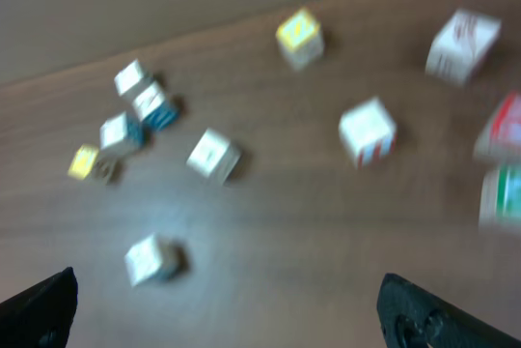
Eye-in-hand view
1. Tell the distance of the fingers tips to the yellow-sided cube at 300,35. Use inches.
9.8
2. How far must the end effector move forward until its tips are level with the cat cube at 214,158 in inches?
7.2
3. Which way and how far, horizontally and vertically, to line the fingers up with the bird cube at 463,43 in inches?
right by 6.6 / up by 2.5
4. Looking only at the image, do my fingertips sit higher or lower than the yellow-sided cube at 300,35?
lower
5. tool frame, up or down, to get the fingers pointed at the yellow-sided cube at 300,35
up
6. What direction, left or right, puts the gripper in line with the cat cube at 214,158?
left
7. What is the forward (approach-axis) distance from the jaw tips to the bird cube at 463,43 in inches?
6.6
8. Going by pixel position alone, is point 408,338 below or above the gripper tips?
below
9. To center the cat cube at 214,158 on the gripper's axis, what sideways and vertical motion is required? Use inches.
left by 0.5 / down by 1.2
